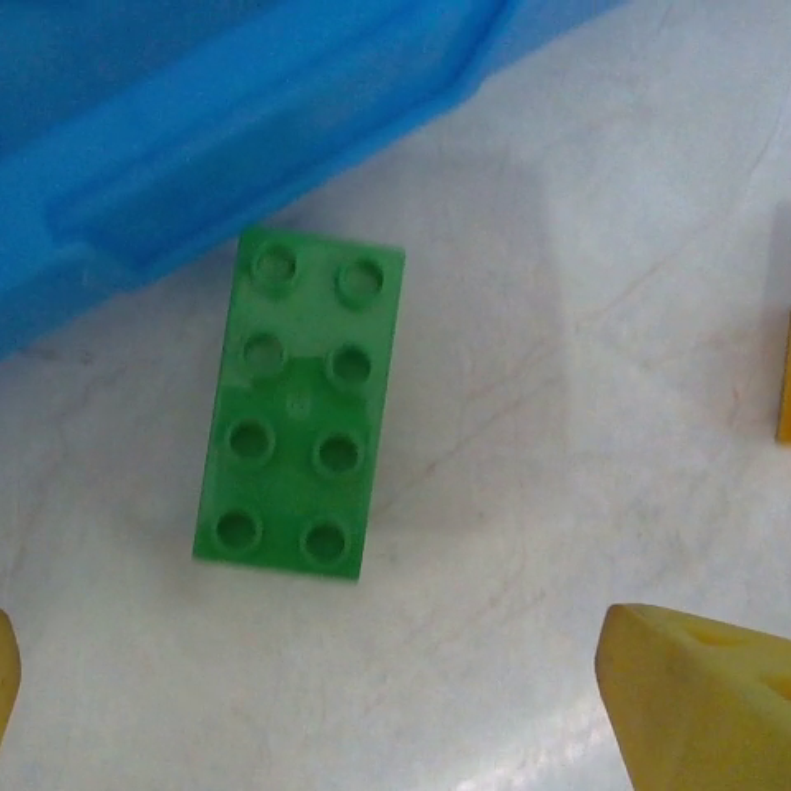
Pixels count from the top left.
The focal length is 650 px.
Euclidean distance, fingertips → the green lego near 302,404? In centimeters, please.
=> 4.4
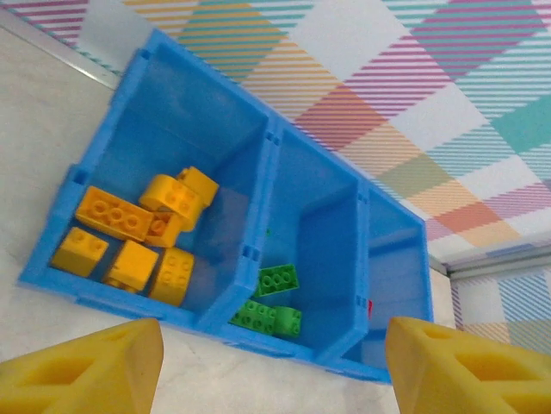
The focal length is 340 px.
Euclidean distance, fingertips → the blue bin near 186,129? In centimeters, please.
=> 35.0
